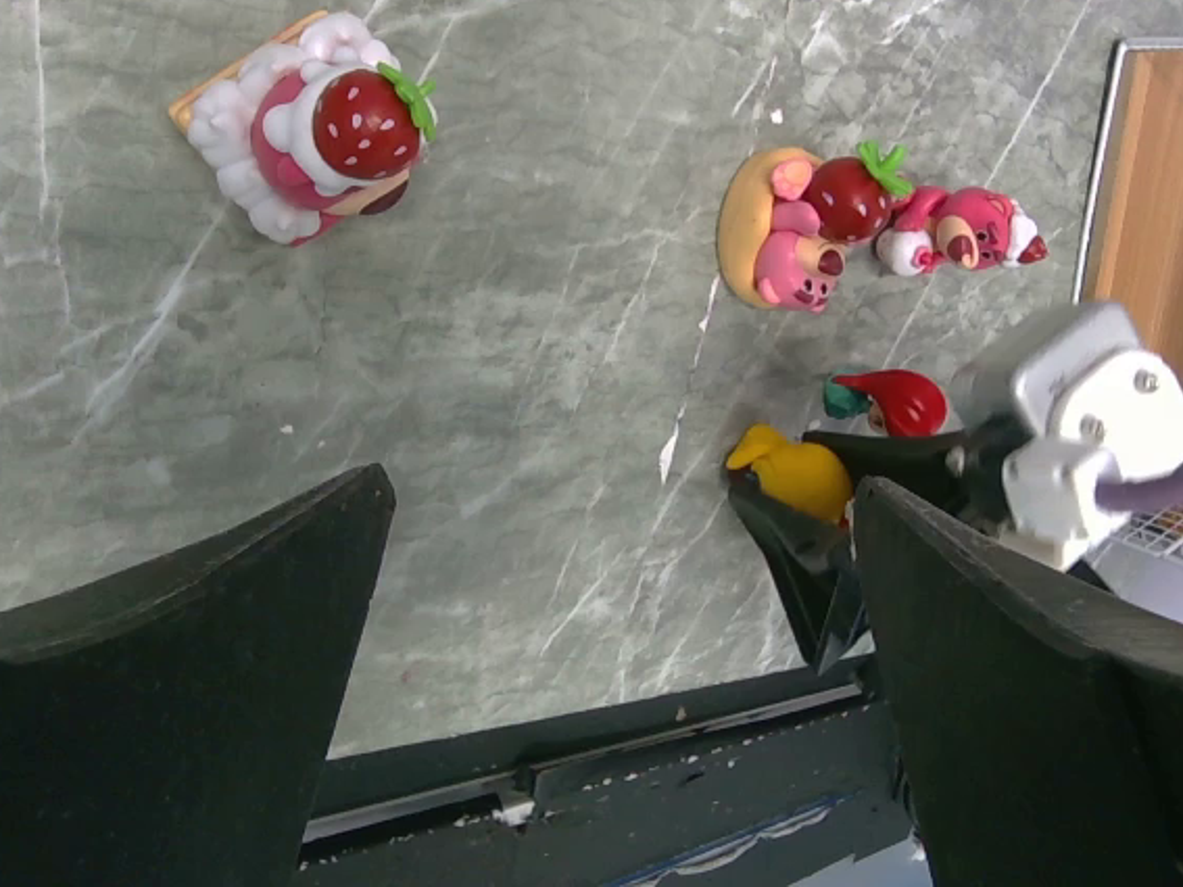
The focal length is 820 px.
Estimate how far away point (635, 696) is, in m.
0.362
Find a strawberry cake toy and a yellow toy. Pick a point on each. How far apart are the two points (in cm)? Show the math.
Strawberry cake toy: pixel (311, 130), depth ≈ 16.2 cm
Yellow toy: pixel (804, 474), depth ≈ 32.8 cm
Difference in the image plane ≈ 15.5 cm
Depth difference = 32.8 - 16.2 = 16.6 cm
Distance = sqrt(difference in the image plane^2 + depth difference^2) = sqrt(15.5^2 + 16.6^2) = 22.7 cm
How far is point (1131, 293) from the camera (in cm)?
52.6
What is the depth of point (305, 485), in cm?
24.5
